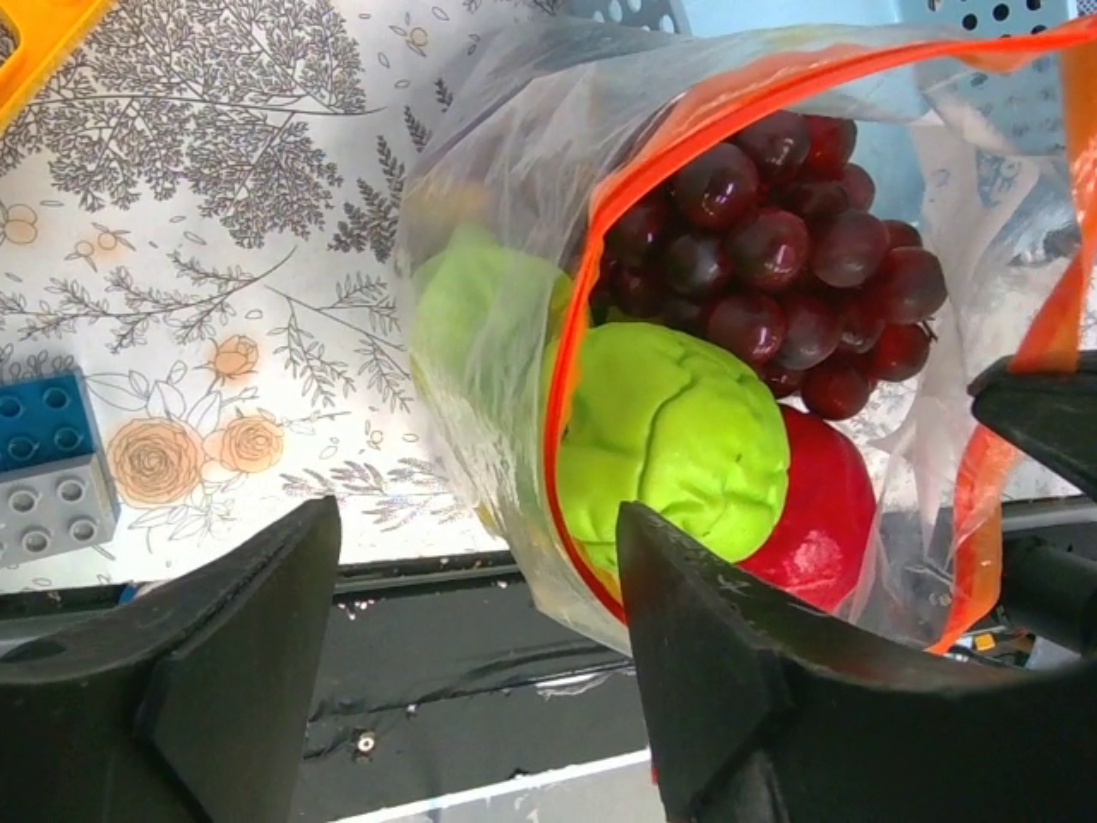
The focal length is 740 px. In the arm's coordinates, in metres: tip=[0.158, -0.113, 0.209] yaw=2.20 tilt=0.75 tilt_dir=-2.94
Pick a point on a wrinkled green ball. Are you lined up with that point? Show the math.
Wrinkled green ball: at (672, 444)
Where the gripper would land if lowered straight down: (320, 374)
Error right in the picture ≈ 0.047 m
Error up in the picture ≈ 0.010 m, ignoring height (the point only appears below the landing spot because of the viewpoint)
Picture right, in the arm's axes = (cos(yaw), sin(yaw)) = (cos(2.20), sin(2.20)) = (-0.589, 0.808)
Picture up, in the arm's axes = (-sin(yaw), cos(yaw)) = (-0.808, -0.589)
Move = error right · picture right + error up · picture up = 0.047 · (-0.589, 0.808) + 0.010 · (-0.808, -0.589) = (-0.036, 0.032) m
Target = tip + move = (0.158, -0.113) + (-0.036, 0.032) = (0.122, -0.081) m
Distance to move = √((-0.036)² + 0.032²) = 0.048 m
Lined up (within 0.02 m)? 0.048 ≥ 0.02, so no
